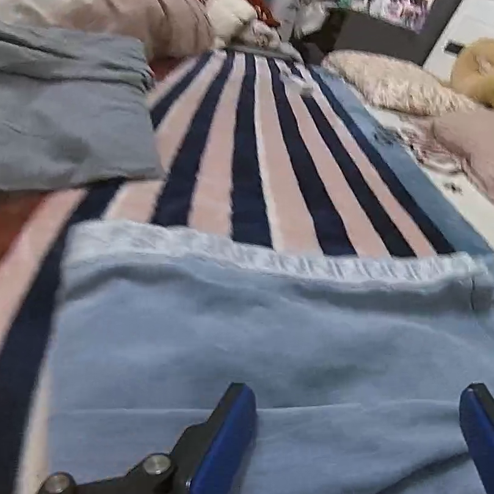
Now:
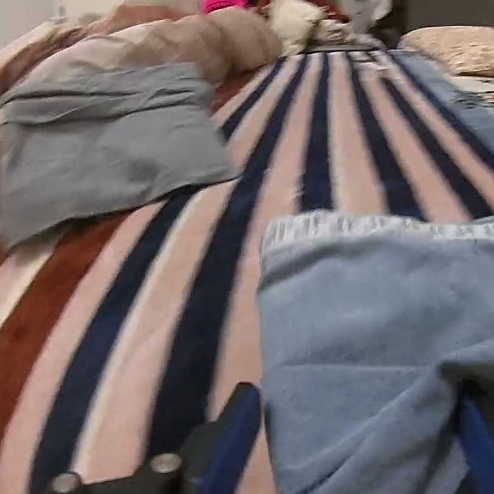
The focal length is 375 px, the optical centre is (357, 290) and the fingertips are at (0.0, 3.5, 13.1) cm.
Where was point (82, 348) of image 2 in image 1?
[3, 356]
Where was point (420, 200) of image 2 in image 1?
[350, 238]
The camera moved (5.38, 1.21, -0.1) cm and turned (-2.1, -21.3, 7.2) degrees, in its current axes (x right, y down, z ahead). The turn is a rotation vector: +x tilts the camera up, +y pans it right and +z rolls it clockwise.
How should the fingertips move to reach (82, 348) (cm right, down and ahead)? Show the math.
Same point in image 1: (3, 356)
Lens distortion: too large to triangulate
Depth by eye ≈ 19.0 cm
Right of the camera ≈ -17.6 cm
Down from the camera ≈ 3.7 cm
From the fingertips = (right, down, depth) − fingertips = (-17.6, 3.7, 19.0) − (0.0, 3.5, 13.1) = (-17.6, 0.2, 5.9) cm
Would closing now pinch that exact spot? no
